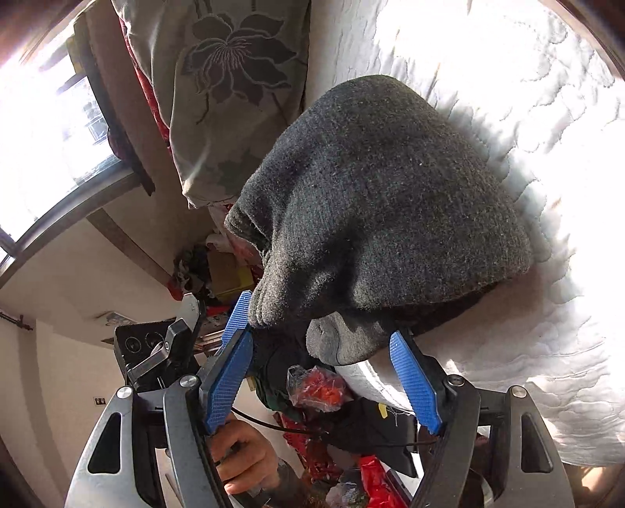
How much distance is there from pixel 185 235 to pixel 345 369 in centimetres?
96.3

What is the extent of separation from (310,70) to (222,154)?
0.22 metres

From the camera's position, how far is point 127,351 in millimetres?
156

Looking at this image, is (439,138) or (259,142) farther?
(259,142)

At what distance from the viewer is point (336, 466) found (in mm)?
794

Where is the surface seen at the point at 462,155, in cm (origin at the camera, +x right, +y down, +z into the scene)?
(5.3, -4.2, 6.9)

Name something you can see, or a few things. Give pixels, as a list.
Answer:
- pants [391, 203]

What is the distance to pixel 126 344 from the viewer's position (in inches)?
6.32

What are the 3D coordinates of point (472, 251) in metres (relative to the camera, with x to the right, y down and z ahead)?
(0.055, -0.006, 0.073)

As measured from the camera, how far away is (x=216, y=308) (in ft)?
3.83

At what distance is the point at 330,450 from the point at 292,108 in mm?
1153

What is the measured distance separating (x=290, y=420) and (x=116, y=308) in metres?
1.49

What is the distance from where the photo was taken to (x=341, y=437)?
738mm

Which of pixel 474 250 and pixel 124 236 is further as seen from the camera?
pixel 124 236

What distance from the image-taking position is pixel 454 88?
9.2 centimetres

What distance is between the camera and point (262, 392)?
935mm

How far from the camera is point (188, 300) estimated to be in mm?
122

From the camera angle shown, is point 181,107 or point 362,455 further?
point 362,455
